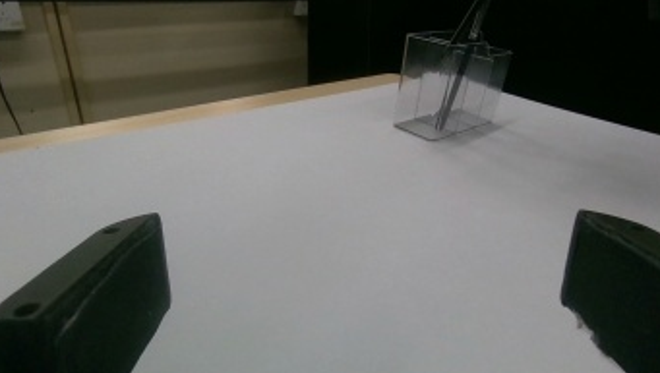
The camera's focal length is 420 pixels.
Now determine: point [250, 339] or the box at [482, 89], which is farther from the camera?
the box at [482, 89]
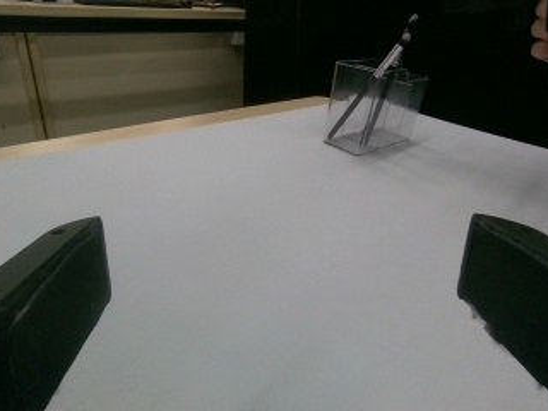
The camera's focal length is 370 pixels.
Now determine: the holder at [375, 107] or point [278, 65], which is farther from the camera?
point [278, 65]
